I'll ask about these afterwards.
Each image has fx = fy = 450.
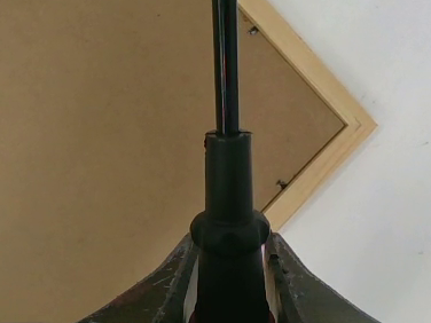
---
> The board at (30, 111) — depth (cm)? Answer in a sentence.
The scene depth at the board at (30, 111) is 28.4 centimeters.
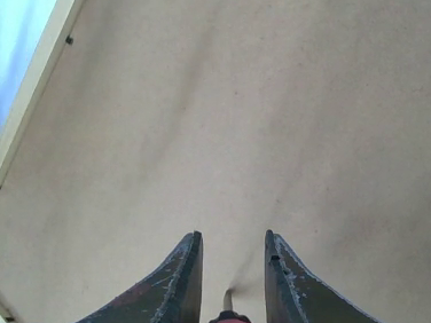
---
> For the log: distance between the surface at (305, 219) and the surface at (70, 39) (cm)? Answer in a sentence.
The straight-line distance between the surface at (305, 219) and the surface at (70, 39) is 20.3 centimeters.
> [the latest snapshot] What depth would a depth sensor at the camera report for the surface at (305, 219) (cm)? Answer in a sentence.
The surface at (305, 219) is at a depth of 22.0 centimeters.
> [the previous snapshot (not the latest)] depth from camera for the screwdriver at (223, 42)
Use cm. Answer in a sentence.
The scene depth at the screwdriver at (223, 42) is 10.1 centimeters.
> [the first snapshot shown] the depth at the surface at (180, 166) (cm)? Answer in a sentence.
The depth of the surface at (180, 166) is 29.4 centimeters.
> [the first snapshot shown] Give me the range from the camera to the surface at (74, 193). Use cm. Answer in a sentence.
The estimated depth of the surface at (74, 193) from the camera is 28.8 centimeters.
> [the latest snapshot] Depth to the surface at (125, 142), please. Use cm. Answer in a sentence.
Measured from the camera, the surface at (125, 142) is 28.0 centimeters away.
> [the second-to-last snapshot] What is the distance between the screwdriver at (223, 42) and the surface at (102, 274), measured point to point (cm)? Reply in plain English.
Straight-line distance, the screwdriver at (223, 42) to the surface at (102, 274): 22.5 centimeters.
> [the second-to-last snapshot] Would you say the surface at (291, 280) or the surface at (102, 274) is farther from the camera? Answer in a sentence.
Seen from the camera, of the surface at (291, 280) and the surface at (102, 274) the further one is the surface at (102, 274).
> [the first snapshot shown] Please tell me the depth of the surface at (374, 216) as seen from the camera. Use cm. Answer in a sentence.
Looking through the camera, the surface at (374, 216) is about 31.5 centimeters away.
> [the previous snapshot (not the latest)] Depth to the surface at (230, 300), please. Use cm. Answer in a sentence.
The distance from the camera to the surface at (230, 300) is 10.1 centimeters.
